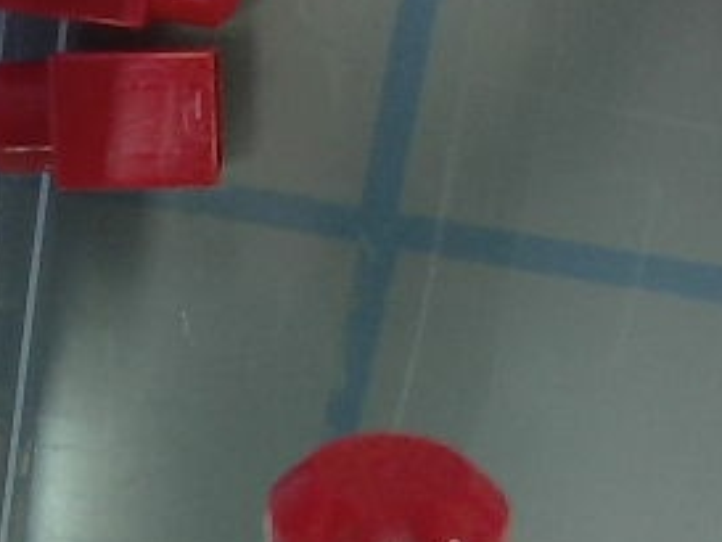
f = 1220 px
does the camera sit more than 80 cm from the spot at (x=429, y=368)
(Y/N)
N
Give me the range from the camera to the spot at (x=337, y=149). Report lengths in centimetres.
Depth: 31 cm.
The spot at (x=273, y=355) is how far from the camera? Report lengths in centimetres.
32 cm from the camera.
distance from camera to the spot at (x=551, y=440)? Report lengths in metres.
It's 0.33 m away.
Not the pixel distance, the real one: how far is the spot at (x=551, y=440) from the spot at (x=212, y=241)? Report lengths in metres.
I get 0.11 m.
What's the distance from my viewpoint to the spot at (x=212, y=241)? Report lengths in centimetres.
Around 31 cm.
